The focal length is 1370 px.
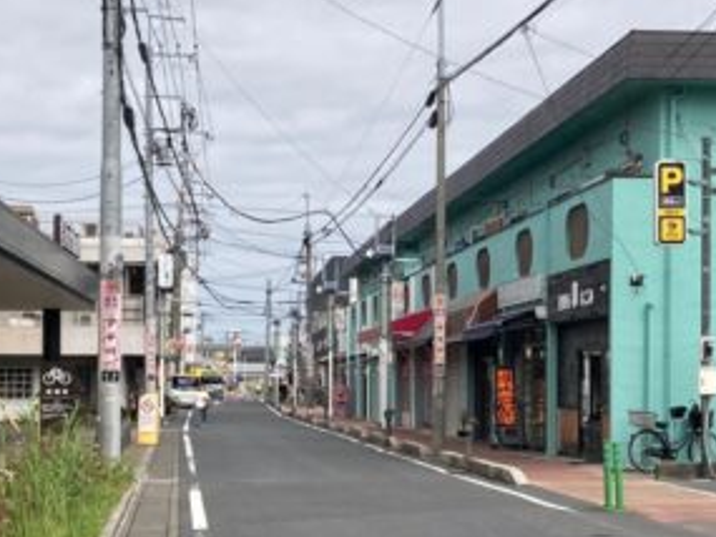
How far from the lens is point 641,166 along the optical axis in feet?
89.2

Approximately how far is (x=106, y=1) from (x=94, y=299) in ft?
67.5

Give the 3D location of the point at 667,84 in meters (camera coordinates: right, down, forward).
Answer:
(5.81, -3.45, 26.09)

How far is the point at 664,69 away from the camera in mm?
25806

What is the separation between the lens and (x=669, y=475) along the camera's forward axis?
24.7 metres

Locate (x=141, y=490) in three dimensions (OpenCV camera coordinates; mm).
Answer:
(-3359, 3459, 21147)

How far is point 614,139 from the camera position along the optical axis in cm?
2871

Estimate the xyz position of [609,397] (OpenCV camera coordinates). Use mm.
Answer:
(4924, 2542, 26765)

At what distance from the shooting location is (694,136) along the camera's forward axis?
87.0ft

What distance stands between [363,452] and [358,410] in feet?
127

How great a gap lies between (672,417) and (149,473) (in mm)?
9946

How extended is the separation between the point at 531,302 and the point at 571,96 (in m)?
5.28

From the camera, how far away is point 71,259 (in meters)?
34.1

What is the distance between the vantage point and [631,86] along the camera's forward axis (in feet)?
86.3

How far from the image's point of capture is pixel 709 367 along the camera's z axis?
23.4 meters

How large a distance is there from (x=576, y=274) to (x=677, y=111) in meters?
4.29

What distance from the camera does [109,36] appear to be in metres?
22.2
